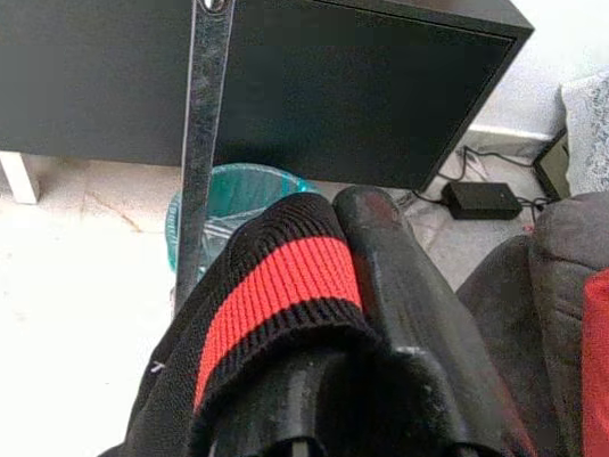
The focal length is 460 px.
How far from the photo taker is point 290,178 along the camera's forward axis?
74.8cm

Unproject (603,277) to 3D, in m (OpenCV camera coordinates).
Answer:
(0.228, 0.038, 0.357)

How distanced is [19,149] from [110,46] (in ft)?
0.818

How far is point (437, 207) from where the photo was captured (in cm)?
117.1

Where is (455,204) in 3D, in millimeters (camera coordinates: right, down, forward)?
(374, -58, 1152)

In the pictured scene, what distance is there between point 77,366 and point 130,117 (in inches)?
15.33

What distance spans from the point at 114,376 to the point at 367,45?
0.613 meters

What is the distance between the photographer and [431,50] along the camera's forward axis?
0.647 meters

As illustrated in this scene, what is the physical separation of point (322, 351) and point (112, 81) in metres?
0.635

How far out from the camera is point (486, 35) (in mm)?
647

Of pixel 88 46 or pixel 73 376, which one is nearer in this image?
pixel 88 46

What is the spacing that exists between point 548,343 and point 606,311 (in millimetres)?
88

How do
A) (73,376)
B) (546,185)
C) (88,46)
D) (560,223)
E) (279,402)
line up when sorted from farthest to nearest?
(546,185), (73,376), (88,46), (560,223), (279,402)

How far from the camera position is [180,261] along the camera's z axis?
367 mm

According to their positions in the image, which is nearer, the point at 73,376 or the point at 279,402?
the point at 279,402

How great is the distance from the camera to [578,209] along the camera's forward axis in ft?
1.450

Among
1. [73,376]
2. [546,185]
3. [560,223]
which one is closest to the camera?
[560,223]

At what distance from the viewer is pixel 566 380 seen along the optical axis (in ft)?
1.315

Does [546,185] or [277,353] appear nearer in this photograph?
[277,353]

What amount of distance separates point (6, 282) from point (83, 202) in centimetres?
20.4

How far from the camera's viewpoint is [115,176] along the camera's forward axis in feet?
3.041

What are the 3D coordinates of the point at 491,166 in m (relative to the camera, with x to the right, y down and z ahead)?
(0.531, -0.174, 1.330)

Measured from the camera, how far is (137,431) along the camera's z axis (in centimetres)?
11.8
